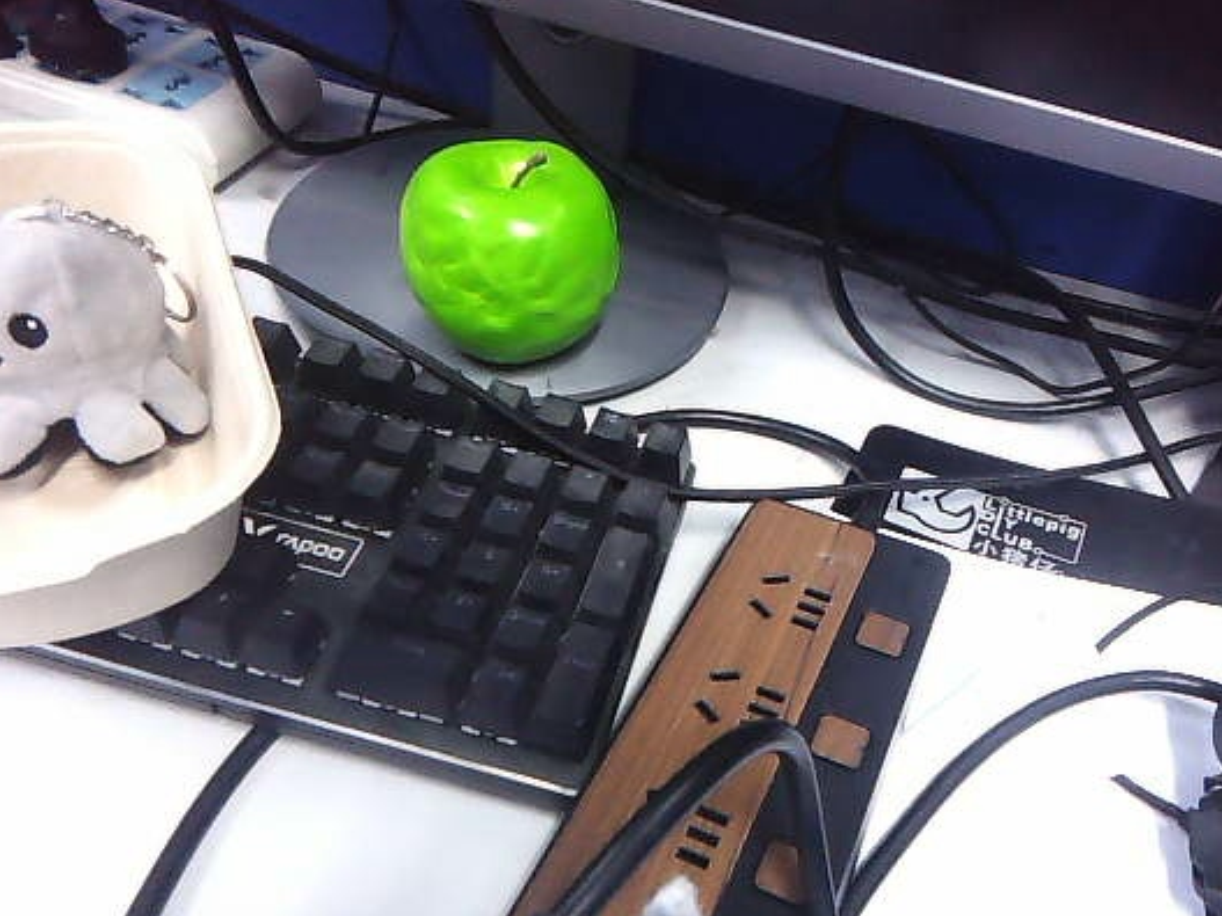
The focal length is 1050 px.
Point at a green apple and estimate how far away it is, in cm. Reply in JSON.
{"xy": [511, 258], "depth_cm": 36.3}
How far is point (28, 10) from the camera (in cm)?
48.5
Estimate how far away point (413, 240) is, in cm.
37.4
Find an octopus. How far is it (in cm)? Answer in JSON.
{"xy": [59, 335], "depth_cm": 28.5}
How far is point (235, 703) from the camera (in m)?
0.291
